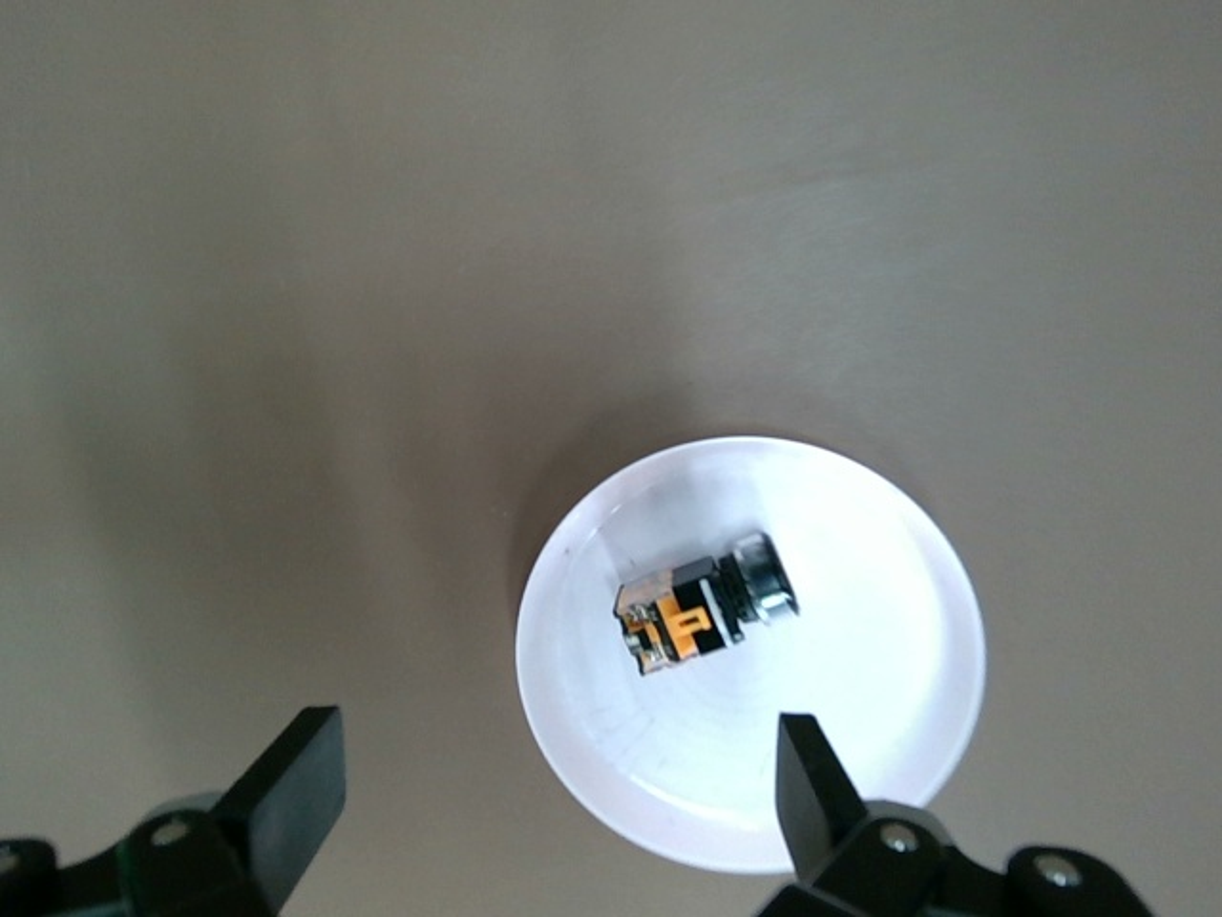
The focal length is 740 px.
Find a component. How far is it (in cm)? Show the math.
Position in the image: (684, 612)
Opposite edges: (622, 636), (784, 573)
Span in the image = sqrt((784 - 622)**2 + (636 - 573)**2) = 174 px
Physical span ~ 6.5 cm
Depth = focal length * physical span / span in the image = 740 * 6.5 / 174 = 27.6 cm
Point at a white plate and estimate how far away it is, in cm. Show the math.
Position in the image: (669, 753)
Opposite edges: (542, 750), (951, 548)
Span in the image = sqrt((951 - 542)**2 + (750 - 548)**2) = 456 px
Physical span ~ 18.7 cm
Depth = focal length * physical span / span in the image = 740 * 18.7 / 456 = 30.3 cm
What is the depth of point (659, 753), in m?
0.320
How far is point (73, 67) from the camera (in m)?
0.307
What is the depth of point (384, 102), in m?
0.295
